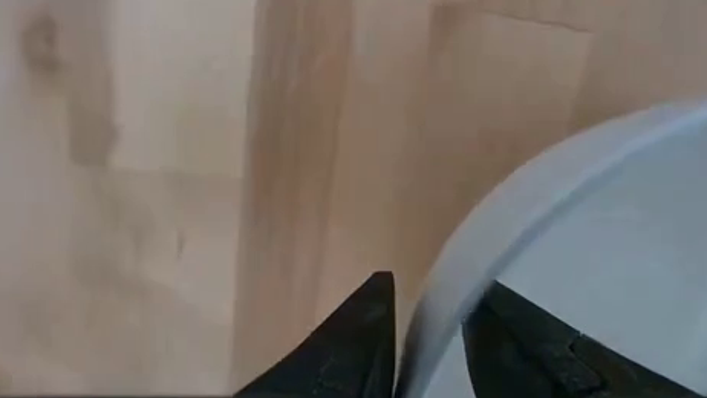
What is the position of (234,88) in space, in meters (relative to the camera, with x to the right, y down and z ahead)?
(-0.032, -0.031, 0.140)

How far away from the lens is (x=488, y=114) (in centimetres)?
14.8

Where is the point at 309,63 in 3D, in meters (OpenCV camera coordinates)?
(-0.012, -0.038, 0.140)

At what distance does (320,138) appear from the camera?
145mm

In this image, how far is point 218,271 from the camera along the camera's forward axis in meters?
0.154

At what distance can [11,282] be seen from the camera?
149 mm

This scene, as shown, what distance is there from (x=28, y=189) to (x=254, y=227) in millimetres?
62

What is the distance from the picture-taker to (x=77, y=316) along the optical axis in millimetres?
154

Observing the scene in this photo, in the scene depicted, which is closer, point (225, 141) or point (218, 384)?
point (225, 141)

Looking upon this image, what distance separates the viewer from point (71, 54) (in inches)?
5.28

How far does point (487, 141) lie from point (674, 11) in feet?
0.223

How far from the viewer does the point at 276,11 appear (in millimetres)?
135

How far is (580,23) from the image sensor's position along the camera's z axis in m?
0.142

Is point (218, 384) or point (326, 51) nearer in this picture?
point (326, 51)

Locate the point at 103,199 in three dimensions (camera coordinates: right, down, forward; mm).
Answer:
(-71, 0, 145)

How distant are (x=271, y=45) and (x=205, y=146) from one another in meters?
0.034

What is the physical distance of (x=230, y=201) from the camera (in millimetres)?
148

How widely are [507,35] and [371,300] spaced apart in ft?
0.310

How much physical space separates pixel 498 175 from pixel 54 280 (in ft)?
0.450

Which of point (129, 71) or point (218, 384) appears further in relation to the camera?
point (218, 384)

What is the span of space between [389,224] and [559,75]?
6.8 centimetres
